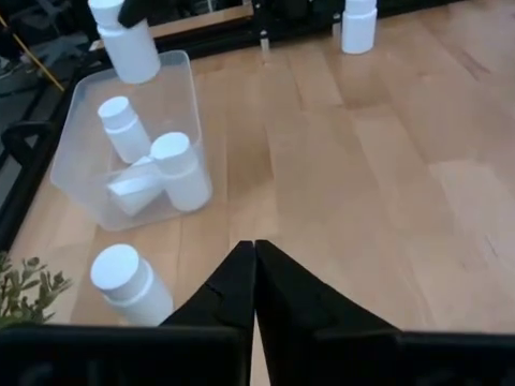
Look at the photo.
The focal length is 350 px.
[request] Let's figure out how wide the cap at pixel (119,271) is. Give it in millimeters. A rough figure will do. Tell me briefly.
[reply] Something like 39 mm.
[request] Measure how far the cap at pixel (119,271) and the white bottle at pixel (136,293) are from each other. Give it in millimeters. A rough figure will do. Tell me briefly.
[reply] Estimated: 21 mm.
